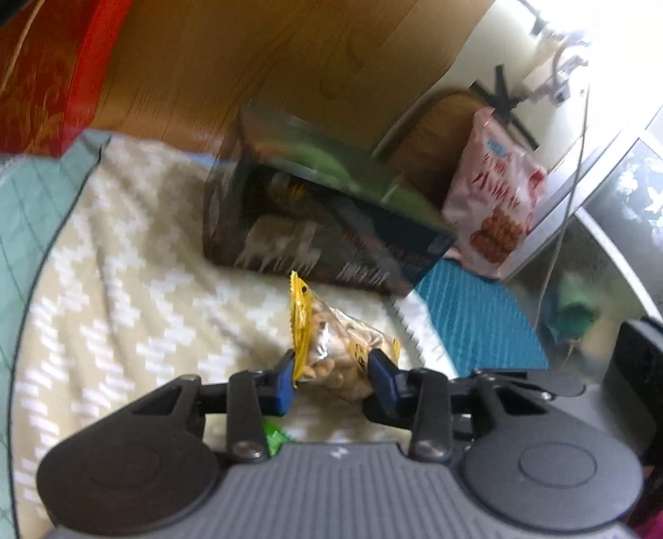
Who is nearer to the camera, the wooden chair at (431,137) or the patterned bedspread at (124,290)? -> patterned bedspread
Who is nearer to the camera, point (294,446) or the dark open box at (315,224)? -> point (294,446)
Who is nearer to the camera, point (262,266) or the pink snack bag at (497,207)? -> point (262,266)
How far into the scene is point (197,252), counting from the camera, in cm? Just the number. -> 19.5
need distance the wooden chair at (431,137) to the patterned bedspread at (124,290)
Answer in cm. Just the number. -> 41.6
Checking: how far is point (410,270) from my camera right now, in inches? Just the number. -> 11.0
